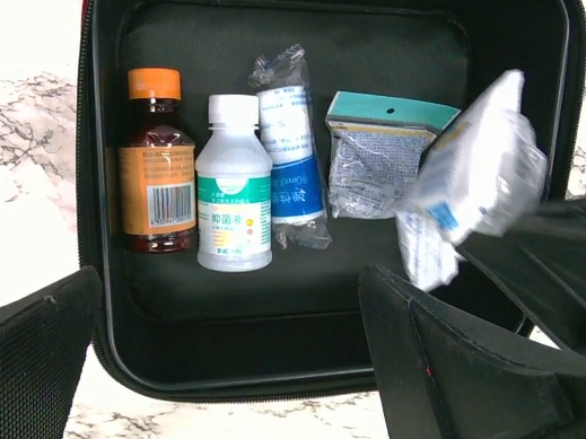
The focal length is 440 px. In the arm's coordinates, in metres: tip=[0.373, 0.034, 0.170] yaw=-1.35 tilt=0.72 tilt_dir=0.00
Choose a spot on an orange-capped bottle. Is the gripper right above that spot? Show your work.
Orange-capped bottle: pixel (155, 150)
Where the gripper would land: (200, 221)
Gap right in the picture ≈ -0.024 m
Gap up in the picture ≈ 0.041 m
Picture right, in the arm's axes = (cos(yaw), sin(yaw)) = (cos(-1.35), sin(-1.35)) = (0.219, -0.976)
Picture up, in the arm's axes = (-sin(yaw), cos(yaw)) = (0.976, 0.219)
Move = gap right · picture right + gap up · picture up = -0.024 · (0.219, -0.976) + 0.041 · (0.976, 0.219) = (0.035, 0.032) m
Goal = tip + move = (0.373, 0.034) + (0.035, 0.032) = (0.408, 0.066) m
Distance to move = √(0.035² + 0.032²) = 0.047 m
Lined up (within 0.02 m)? 0.047 ≥ 0.02, so no
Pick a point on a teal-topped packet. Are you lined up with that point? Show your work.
Teal-topped packet: pixel (381, 133)
Where the gripper would land: (200, 221)
Gap right in the picture ≈ 0.113 m
Gap up in the picture ≈ 0.050 m
Picture right, in the arm's axes = (cos(yaw), sin(yaw)) = (cos(-1.35), sin(-1.35)) = (0.219, -0.976)
Picture up, in the arm's axes = (-sin(yaw), cos(yaw)) = (0.976, 0.219)
Move = gap right · picture right + gap up · picture up = 0.113 · (0.219, -0.976) + 0.050 · (0.976, 0.219) = (0.074, -0.099) m
Goal = tip + move = (0.373, 0.034) + (0.074, -0.099) = (0.447, -0.065) m
Distance to move = √(0.074² + (-0.099)²) = 0.124 m
Lined up (within 0.02 m)? 0.124 ≥ 0.02, so no
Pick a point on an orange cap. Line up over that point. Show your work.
Orange cap: pixel (148, 82)
Where the gripper would land: (200, 221)
Gap right in the picture ≈ -0.026 m
Gap up in the picture ≈ 0.077 m
Picture right, in the arm's axes = (cos(yaw), sin(yaw)) = (cos(-1.35), sin(-1.35)) = (0.219, -0.976)
Picture up, in the arm's axes = (-sin(yaw), cos(yaw)) = (0.976, 0.219)
Move = gap right · picture right + gap up · picture up = -0.026 · (0.219, -0.976) + 0.077 · (0.976, 0.219) = (0.069, 0.042) m
Goal = tip + move = (0.373, 0.034) + (0.069, 0.042) = (0.442, 0.076) m
Distance to move = √(0.069² + 0.042²) = 0.081 m
Lined up already (within 0.02 m)? 0.081 ≥ 0.02, so no
